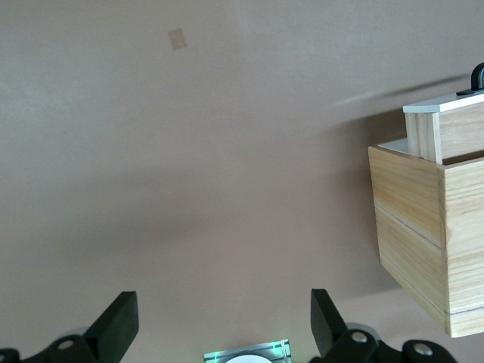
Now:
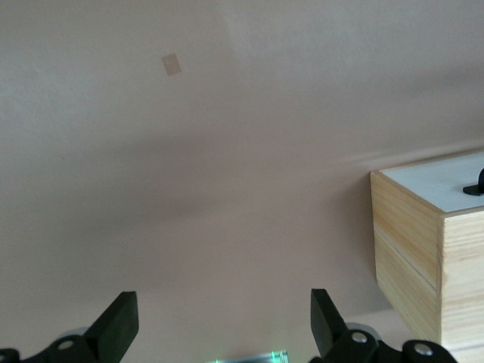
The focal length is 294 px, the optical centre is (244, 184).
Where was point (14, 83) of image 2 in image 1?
[22, 55]
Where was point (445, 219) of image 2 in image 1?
[445, 171]
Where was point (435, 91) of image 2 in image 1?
[430, 69]
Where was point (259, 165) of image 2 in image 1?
[261, 141]
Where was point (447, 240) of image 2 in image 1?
[448, 193]
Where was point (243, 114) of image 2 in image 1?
[246, 89]
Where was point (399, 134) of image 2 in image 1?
[397, 111]
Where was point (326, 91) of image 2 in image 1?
[326, 67]
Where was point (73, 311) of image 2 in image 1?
[69, 295]
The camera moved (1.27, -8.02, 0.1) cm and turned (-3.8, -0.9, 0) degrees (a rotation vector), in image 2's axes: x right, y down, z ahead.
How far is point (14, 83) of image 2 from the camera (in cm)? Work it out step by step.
Same point in image 1: (22, 55)
Lens distortion: small
Without the rotation = (22, 55) rotated by (3.8, 0.9, 0) degrees = (22, 33)
Parallax in y = 33 - 83 = -50 px
Pixels from centre = 33 - 184 = -151 px
Depth = (focal length * move down - pixels from centre * move ahead) / parallax = (294 * (-8.02) - (-151) * 0.1) / (-50) = (-2357.88 - (-15.1)) / (-50) = -2342.78 / (-50) = 46.9 cm
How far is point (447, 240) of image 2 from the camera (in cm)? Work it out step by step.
Same point in image 1: (448, 193)
Lens distortion: small
Without the rotation = (448, 193) rotated by (3.8, 0.9, 0) degrees = (455, 173)
Parallax in y = 173 - 240 = -67 px
Pixels from centre = 173 - 184 = -11 px
Depth = (focal length * move down - pixels from centre * move ahead) / parallax = (294 * (-8.02) - (-11) * 0.1) / (-67) = (-2357.88 - (-1.1)) / (-67) = -2356.78 / (-67) = 35.2 cm
